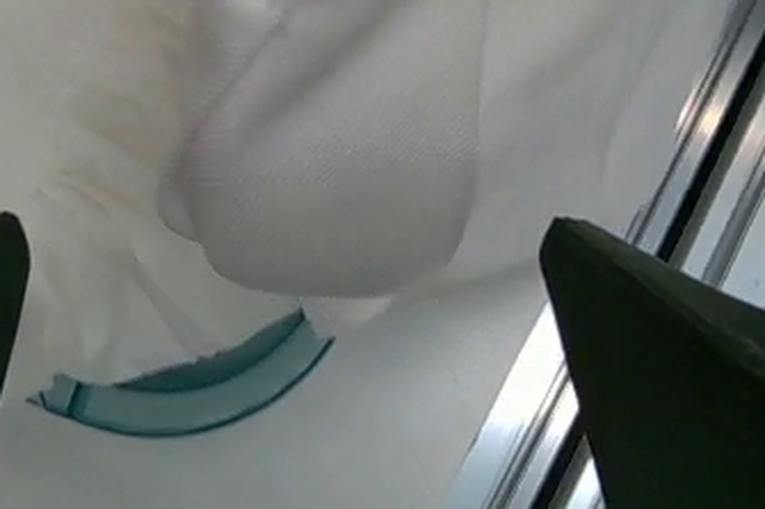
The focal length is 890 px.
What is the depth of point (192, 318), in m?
0.27
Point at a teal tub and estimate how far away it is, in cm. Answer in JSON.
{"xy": [186, 386], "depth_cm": 31.5}
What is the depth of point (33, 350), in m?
0.25
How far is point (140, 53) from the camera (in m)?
0.26
